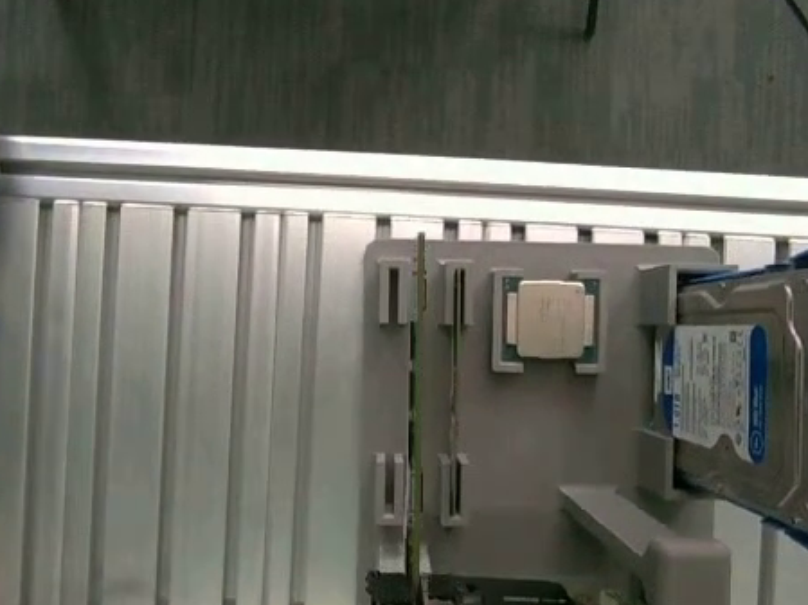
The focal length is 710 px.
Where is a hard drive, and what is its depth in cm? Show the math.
Location: (769, 350)
Edges: (757, 511), (776, 267)
Size in pixels = sqrt((776 - 757)^2 + (511 - 267)^2) = 245 px
True size ≈ 10.3 cm
Depth = focal length * true size / size in pixels = 710 * 10.3 / 245 = 29.8 cm
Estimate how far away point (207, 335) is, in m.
0.415
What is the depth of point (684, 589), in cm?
27.3
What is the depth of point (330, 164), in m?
0.419
